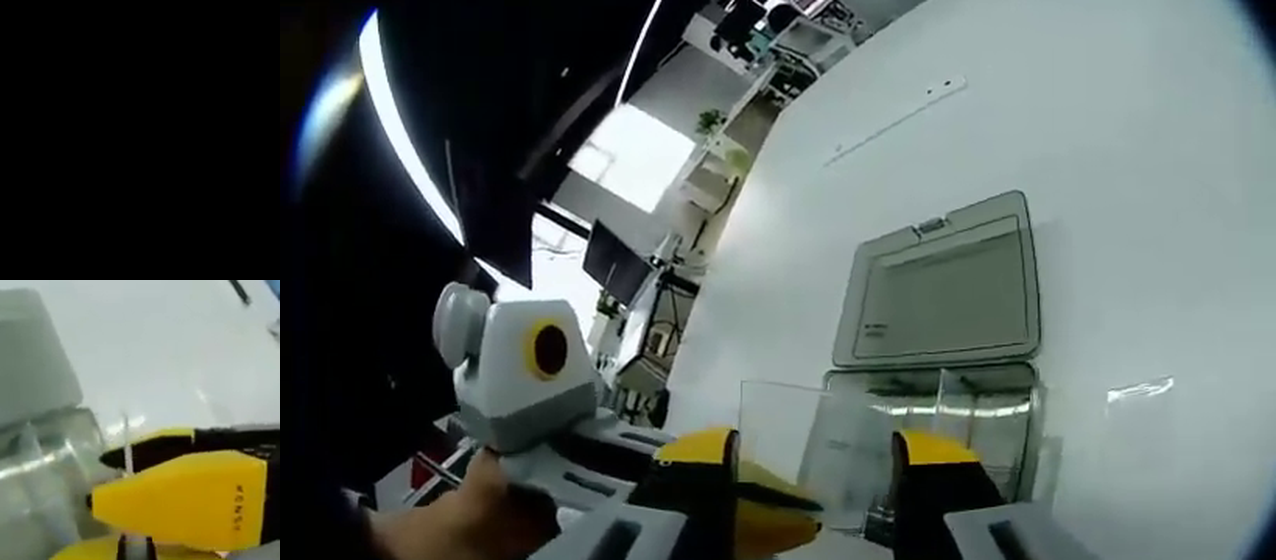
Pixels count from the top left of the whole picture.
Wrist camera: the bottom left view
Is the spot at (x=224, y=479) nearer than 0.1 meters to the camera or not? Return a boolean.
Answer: true
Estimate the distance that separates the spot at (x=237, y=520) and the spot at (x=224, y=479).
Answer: roughly 0.013 meters
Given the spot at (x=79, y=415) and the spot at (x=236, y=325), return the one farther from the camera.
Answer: the spot at (x=236, y=325)
